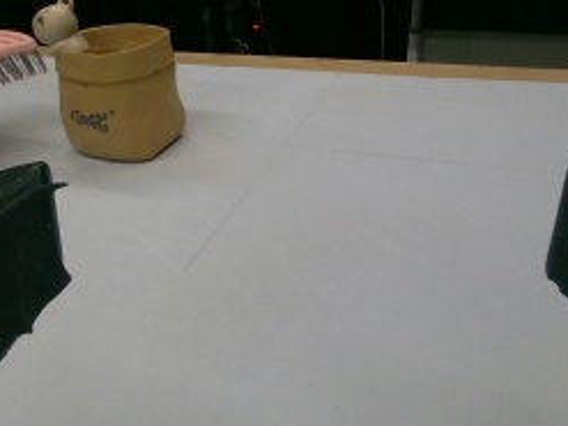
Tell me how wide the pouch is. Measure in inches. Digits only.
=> 3.0
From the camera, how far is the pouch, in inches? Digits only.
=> 12.3
